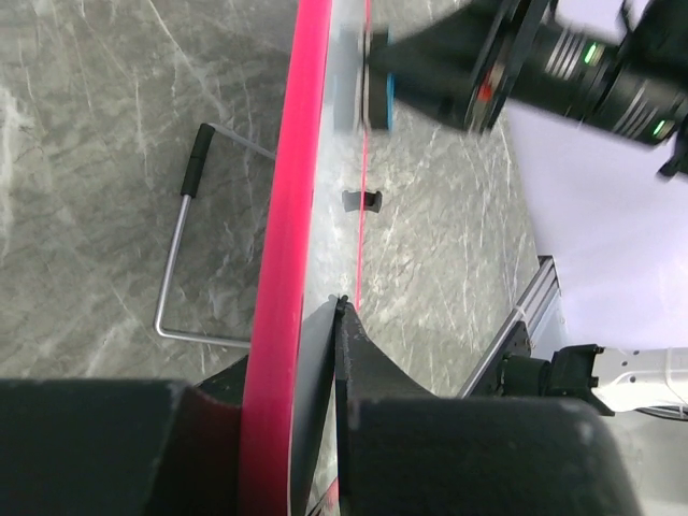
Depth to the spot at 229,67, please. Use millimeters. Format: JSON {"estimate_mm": 315}
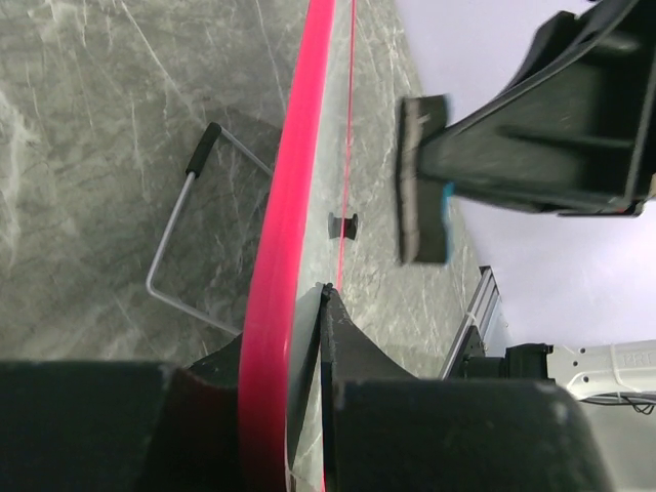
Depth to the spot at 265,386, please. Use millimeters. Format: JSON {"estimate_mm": 64}
